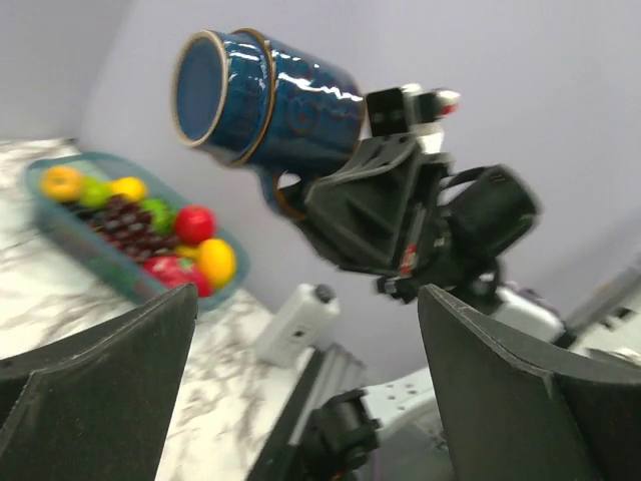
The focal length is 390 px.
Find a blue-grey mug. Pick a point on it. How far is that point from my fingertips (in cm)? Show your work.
Where the fingertips would meet: pixel (306, 294), depth ≈ 14.9 cm
Blue-grey mug: pixel (274, 110), depth ≈ 16.9 cm
Forward = object depth − fingertip depth = 16.9 − 14.9 = 2.0 cm
Right of the fingertips ≈ -1.4 cm
Down from the fingertips ≈ -7.7 cm
Distance = √(forward² + right² + down²) = √(2.0² + (-1.4)² + (-7.7)²) = 8.1 cm
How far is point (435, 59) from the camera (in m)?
0.654
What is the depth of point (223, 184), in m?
0.837
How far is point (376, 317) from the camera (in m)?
0.838
